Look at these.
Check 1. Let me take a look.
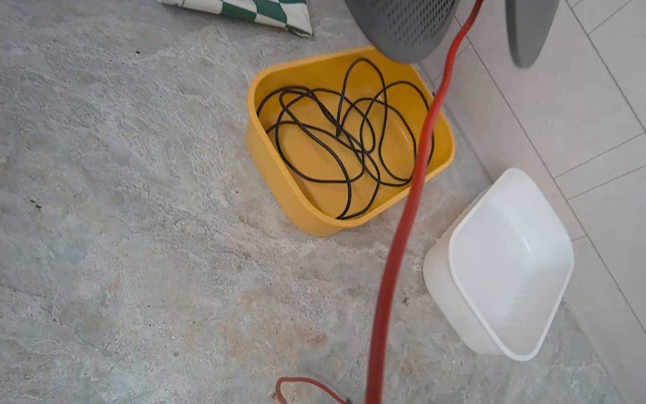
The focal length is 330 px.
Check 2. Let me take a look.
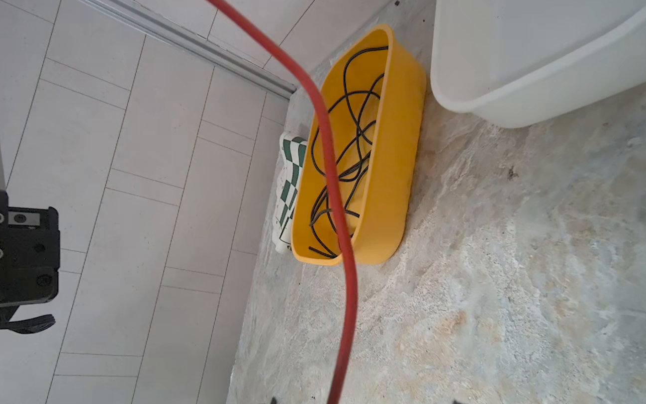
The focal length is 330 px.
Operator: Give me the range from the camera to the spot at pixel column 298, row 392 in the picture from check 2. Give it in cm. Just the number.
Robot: 44.7
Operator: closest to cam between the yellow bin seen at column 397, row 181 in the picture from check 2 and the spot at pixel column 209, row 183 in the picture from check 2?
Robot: yellow bin seen at column 397, row 181 in the picture from check 2
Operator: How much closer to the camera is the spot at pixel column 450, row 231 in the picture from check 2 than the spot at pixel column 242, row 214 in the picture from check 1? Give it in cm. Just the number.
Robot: 5.0
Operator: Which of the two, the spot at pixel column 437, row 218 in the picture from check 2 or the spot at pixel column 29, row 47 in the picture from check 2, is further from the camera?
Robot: spot at pixel column 29, row 47 in the picture from check 2
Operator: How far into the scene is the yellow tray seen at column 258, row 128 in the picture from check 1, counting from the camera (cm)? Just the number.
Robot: 30.4
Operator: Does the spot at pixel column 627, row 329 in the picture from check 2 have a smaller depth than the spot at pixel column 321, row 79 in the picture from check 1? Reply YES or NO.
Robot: YES
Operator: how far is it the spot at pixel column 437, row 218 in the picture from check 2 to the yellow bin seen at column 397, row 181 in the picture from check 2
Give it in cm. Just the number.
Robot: 5.2
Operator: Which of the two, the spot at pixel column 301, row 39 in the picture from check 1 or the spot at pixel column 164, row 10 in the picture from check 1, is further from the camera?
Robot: spot at pixel column 301, row 39 in the picture from check 1
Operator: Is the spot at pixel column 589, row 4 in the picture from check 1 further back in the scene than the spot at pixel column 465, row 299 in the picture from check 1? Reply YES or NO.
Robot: YES
